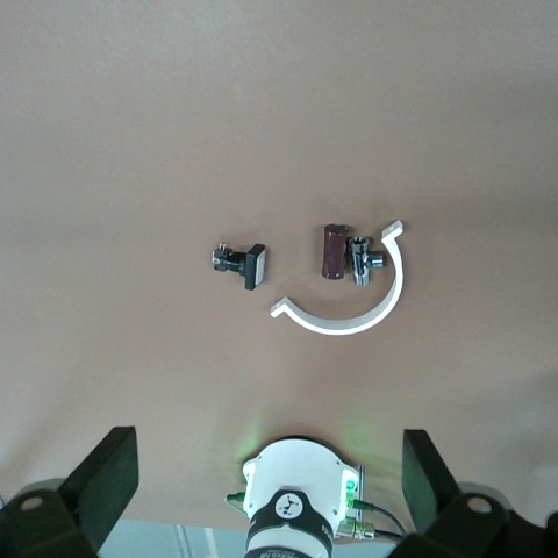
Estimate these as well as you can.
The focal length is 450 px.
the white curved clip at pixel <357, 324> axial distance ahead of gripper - 16.3 in.
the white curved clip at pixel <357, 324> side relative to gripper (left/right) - Right.
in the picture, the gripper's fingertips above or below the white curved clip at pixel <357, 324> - Below.
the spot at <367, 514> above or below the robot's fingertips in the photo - Below.
